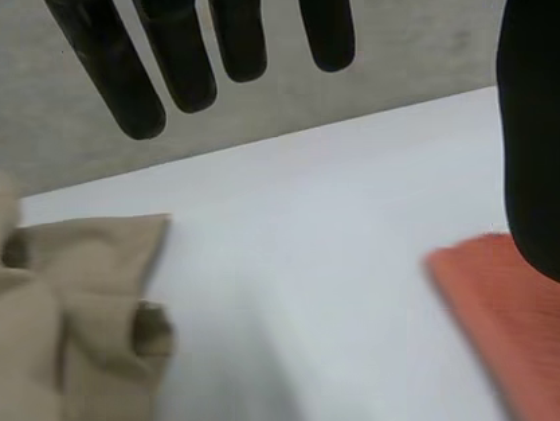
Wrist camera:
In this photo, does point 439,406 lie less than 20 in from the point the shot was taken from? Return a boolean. true
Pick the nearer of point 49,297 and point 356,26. point 49,297
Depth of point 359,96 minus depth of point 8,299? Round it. 16 in
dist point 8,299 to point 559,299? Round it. 11 in
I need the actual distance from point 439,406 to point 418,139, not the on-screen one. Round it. 15 in
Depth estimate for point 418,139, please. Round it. 22 in
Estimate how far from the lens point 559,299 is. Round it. 10 in
